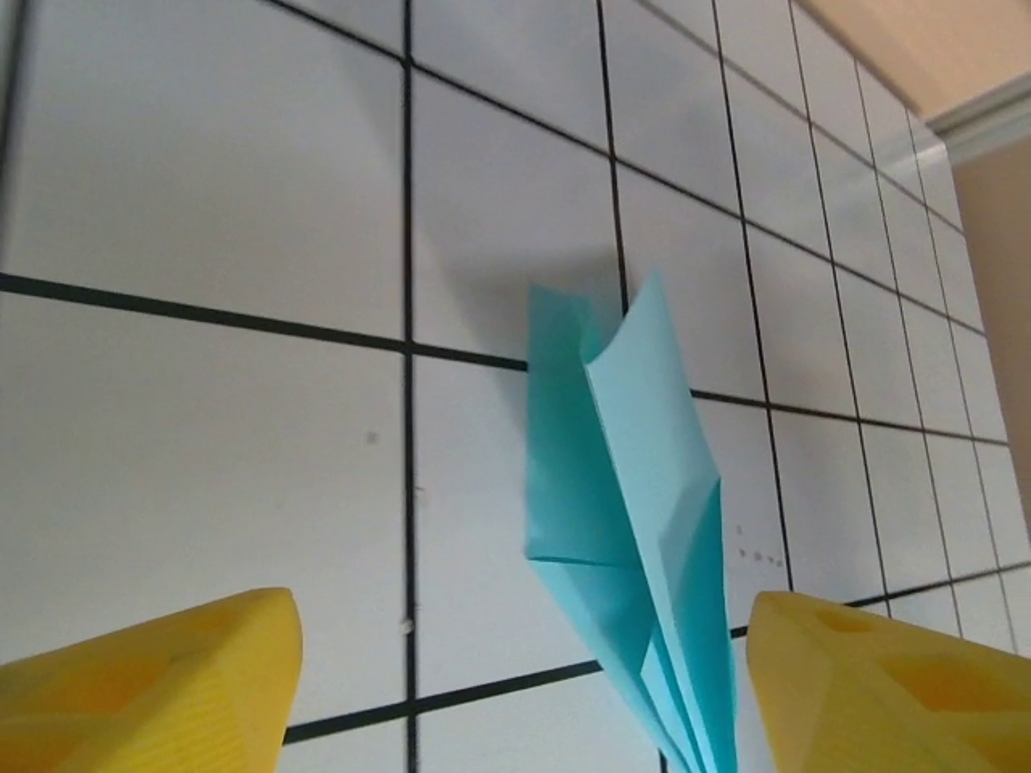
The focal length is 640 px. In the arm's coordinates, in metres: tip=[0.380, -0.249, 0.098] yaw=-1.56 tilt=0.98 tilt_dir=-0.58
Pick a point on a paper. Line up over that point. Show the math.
Paper: pixel (641, 495)
Going straight down, the gripper lands at: (299, 607)
Error right in the picture ≈ 0.102 m
Error up in the picture ≈ 0.034 m
Picture right, in the arm's axes = (cos(yaw), sin(yaw)) = (cos(-1.56), sin(-1.56)) = (0.011, -1.000)
Picture up, in the arm's axes = (-sin(yaw), cos(yaw)) = (1.000, 0.011)
Move = error right · picture right + error up · picture up = 0.102 · (0.011, -1.000) + 0.034 · (1.000, 0.011) = (0.035, -0.102) m
Target = tip + move = (0.380, -0.249) + (0.035, -0.102) = (0.415, -0.351) m
Length of the move = √(0.035² + (-0.102)²) = 0.108 m
Lined up before the move (within 0.02 m)? 0.108 ≥ 0.02, so no
